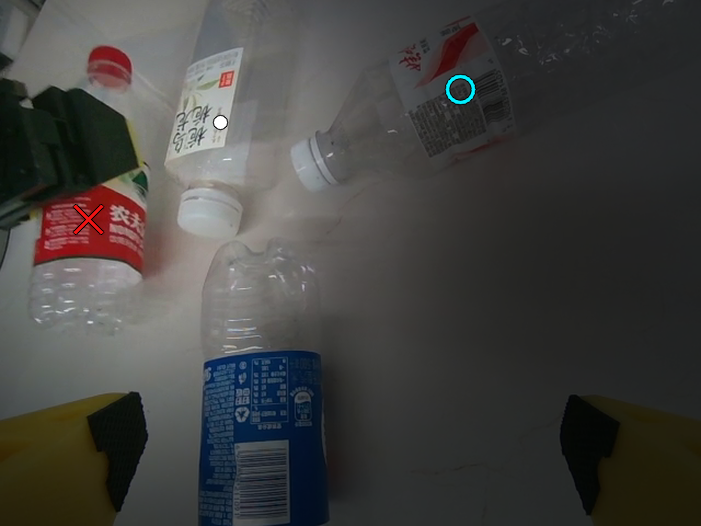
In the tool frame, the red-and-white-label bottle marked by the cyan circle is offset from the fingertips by 5.0 centimeters to the right, 5.5 centimeters up and 14.9 centimeters forward.
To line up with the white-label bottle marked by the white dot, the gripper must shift left.
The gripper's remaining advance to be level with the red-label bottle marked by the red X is 18.0 centimeters.
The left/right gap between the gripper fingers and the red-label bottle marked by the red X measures 16.5 centimeters to the left.
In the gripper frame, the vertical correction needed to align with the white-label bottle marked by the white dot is 2.9 centimeters up.
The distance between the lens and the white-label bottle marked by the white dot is 27.9 centimeters.
